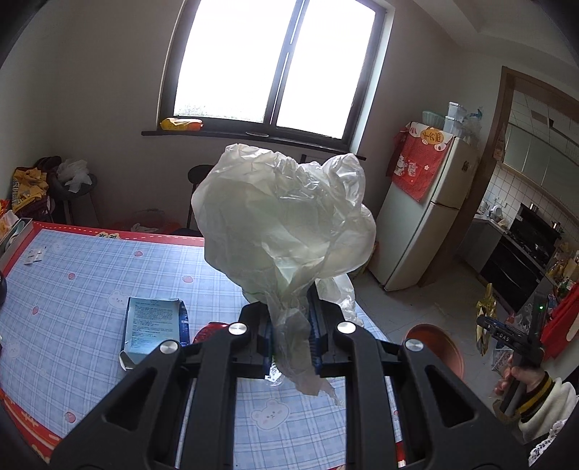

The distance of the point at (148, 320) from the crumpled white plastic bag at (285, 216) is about 41.7 centimetres.
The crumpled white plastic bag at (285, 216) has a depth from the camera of 10.1 centimetres.
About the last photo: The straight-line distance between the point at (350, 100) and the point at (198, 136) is 118.2 centimetres.
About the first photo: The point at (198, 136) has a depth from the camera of 114.4 centimetres.
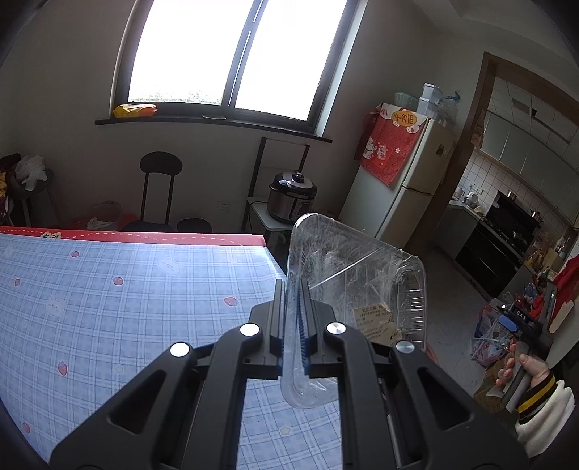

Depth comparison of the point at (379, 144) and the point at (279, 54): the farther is the point at (379, 144).
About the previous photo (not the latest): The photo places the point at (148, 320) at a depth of 35.0 centimetres.
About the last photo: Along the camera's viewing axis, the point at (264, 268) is 56.5 centimetres out.
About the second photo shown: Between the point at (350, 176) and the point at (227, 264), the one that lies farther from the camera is the point at (350, 176).
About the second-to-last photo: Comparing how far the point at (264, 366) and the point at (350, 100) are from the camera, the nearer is the point at (264, 366).
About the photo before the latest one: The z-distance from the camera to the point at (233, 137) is 122.4 centimetres.
